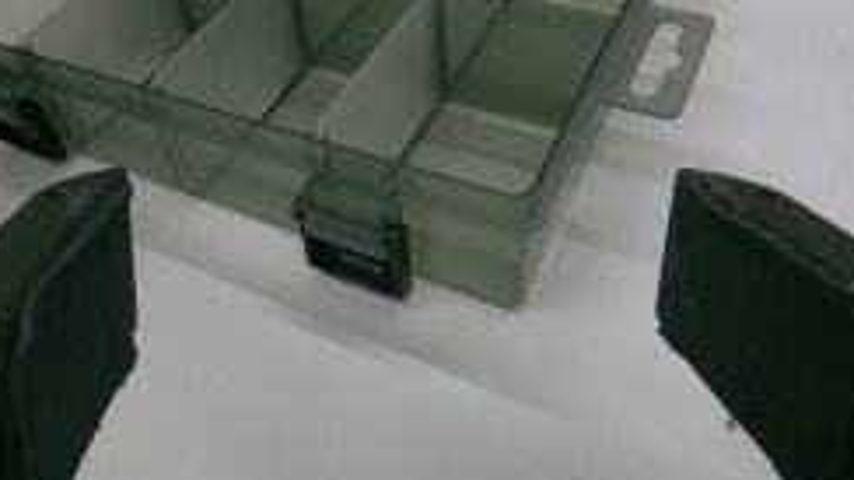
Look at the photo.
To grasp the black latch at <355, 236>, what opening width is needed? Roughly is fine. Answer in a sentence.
The physical width of the black latch at <355, 236> comes out to 1 inch.
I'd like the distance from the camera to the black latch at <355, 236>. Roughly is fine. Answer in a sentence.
The camera's distance to the black latch at <355, 236> comes out to 7 inches.
